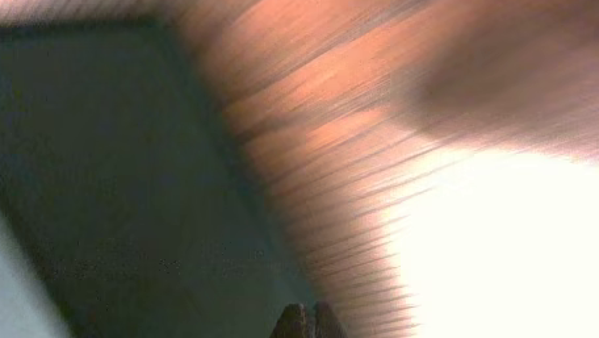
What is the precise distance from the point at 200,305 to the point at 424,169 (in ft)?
0.254

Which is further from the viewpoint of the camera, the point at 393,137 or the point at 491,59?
the point at 393,137

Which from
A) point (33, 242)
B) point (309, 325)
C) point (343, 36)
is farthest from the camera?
point (343, 36)

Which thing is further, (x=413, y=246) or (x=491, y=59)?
(x=413, y=246)

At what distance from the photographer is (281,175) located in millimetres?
155

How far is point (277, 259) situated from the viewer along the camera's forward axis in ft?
0.507

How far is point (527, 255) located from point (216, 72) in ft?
0.383

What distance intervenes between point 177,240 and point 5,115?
5.6cm

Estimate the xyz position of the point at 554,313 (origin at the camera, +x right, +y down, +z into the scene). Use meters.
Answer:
(0.071, 0.040, 0.116)

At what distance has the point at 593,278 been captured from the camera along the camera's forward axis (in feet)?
0.354

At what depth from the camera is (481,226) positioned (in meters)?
0.120

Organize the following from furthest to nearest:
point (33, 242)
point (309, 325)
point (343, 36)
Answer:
1. point (343, 36)
2. point (33, 242)
3. point (309, 325)

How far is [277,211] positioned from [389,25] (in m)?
0.078

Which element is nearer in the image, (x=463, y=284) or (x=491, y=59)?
(x=491, y=59)

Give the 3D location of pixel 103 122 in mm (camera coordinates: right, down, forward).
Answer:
(-58, -14, 127)

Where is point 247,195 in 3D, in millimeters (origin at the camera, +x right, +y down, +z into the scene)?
(-19, 10, 157)

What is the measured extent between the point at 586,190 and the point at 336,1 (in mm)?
81

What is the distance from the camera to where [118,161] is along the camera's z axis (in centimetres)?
12.6

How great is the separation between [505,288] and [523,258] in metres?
0.012

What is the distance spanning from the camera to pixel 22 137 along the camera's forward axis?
11.0 cm

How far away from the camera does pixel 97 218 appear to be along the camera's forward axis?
11.6cm

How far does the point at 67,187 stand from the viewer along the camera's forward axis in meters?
0.113

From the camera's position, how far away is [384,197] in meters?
0.134
